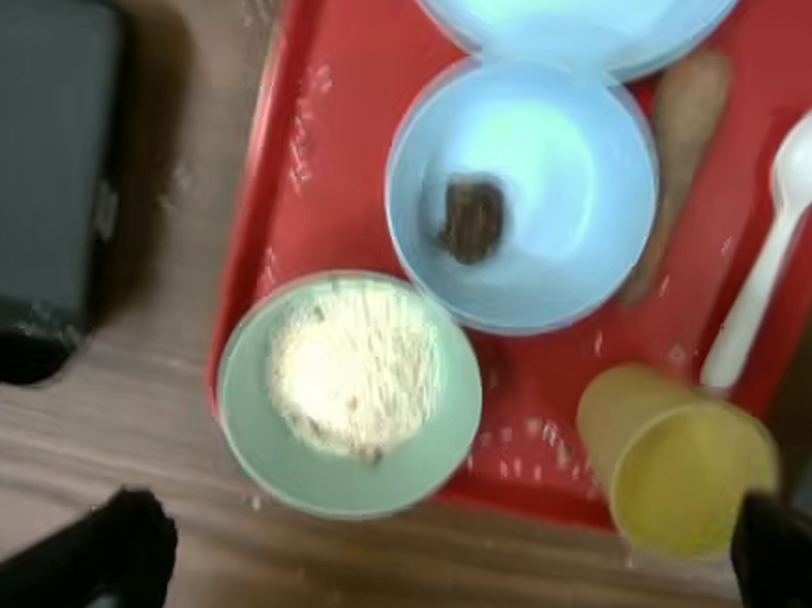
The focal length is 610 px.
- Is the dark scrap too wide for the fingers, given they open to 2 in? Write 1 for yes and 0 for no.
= 0
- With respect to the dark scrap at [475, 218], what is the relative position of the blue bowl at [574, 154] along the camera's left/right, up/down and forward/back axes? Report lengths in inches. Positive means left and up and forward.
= -1.9, +1.2, +0.1
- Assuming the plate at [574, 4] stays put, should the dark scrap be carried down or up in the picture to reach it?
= up
